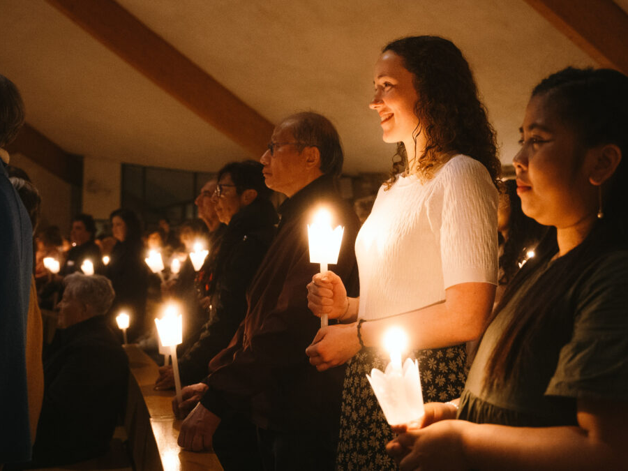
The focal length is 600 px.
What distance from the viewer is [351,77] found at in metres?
6.99

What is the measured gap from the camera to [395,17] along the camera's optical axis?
18.6ft

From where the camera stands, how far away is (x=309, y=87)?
7494mm

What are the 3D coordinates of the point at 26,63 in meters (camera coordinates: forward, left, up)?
(8.98, 4.28, 2.57)

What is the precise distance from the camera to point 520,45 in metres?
5.59

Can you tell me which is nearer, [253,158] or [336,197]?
[336,197]

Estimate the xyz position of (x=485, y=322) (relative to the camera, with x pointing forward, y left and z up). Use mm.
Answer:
(1091, -315, -159)

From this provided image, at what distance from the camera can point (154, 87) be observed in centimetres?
919

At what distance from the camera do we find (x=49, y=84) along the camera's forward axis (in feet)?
31.6

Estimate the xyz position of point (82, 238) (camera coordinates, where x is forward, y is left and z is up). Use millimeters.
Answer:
(6211, 2390, -36)

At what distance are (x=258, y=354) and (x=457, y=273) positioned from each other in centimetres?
75

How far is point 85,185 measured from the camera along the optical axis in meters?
12.6

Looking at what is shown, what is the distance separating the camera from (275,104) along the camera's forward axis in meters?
8.11

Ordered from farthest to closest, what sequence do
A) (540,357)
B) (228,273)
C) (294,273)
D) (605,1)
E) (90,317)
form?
(605,1), (90,317), (228,273), (294,273), (540,357)

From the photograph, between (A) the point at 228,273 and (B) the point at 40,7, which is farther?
(B) the point at 40,7

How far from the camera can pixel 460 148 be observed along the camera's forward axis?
52.1 inches

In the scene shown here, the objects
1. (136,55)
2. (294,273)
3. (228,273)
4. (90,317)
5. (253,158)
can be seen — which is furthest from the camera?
(253,158)

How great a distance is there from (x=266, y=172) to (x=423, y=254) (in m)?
1.07

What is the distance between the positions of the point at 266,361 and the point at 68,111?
1018 cm

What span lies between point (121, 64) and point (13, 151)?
4435 mm

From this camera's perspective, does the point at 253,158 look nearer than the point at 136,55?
No

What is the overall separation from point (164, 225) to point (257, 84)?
3.55 m

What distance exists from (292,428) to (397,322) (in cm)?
66
